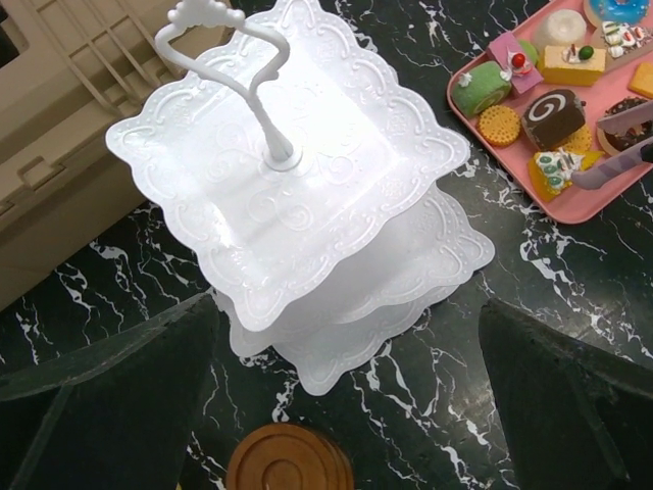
Which of the point at [106, 312] and the point at [363, 180] is the camera farther from?
The point at [106, 312]
Which of the point at [255, 99] and the point at [143, 301] is the camera farther from?
The point at [143, 301]
Which of the point at [213, 402] and the point at [331, 103] is the camera farther from?
The point at [213, 402]
How far is the point at [359, 326] from where the picture was taken?
Approx. 46.4 centimetres
